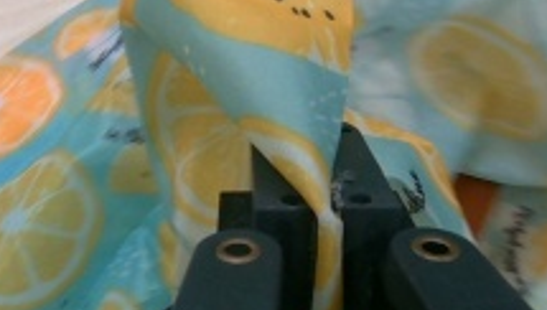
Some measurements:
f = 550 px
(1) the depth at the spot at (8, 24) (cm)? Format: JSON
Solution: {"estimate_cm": 30.5}
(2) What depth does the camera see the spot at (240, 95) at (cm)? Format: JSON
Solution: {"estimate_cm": 8.8}
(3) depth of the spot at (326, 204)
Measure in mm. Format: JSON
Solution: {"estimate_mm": 83}
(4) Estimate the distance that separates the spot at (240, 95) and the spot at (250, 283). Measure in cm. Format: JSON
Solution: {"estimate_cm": 3.4}
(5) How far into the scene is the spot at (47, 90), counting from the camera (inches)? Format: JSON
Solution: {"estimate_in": 8.1}
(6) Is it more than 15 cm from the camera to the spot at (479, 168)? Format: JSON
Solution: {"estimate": true}
